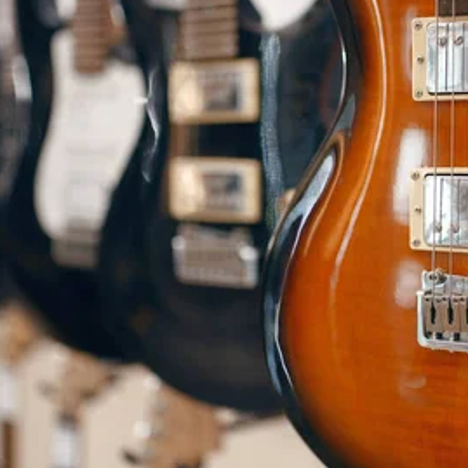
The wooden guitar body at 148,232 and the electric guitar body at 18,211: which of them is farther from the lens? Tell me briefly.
The electric guitar body.
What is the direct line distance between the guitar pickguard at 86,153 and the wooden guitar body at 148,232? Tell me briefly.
My estimate is 192 millimeters.
